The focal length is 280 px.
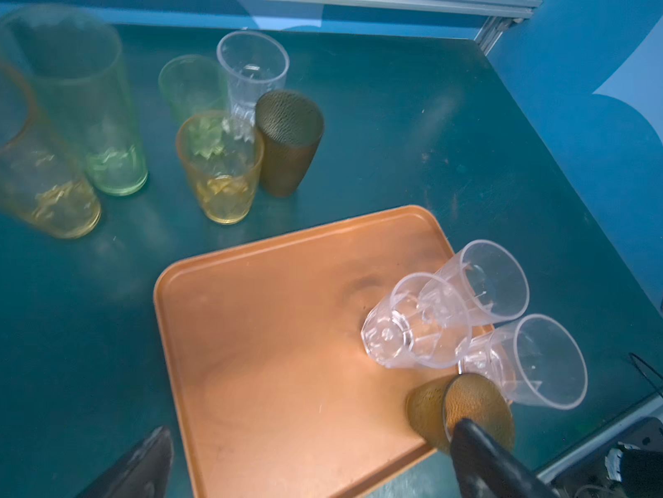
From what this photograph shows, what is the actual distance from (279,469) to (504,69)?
0.847 m

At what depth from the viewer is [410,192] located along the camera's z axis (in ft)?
1.481

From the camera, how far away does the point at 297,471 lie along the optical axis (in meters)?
0.250

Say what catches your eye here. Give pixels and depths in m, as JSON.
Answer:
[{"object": "tray", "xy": [262, 345], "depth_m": 0.289}]

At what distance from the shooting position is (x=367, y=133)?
1.576ft

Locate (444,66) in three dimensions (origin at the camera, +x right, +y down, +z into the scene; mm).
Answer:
(228, -347, 629)

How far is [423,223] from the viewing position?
0.429 metres

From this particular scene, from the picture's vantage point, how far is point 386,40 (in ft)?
1.998

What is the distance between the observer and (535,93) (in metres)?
0.653

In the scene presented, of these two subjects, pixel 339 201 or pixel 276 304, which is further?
pixel 339 201

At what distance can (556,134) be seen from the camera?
0.626 m

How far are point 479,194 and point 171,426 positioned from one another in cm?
52.7

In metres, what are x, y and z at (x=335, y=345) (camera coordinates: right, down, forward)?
(0.003, 0.104, 0.313)

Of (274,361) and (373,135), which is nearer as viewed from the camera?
(274,361)

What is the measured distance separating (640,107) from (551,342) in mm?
470

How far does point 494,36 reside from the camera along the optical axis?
69.0 centimetres

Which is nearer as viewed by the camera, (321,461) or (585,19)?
(321,461)

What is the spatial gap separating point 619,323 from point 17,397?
768mm
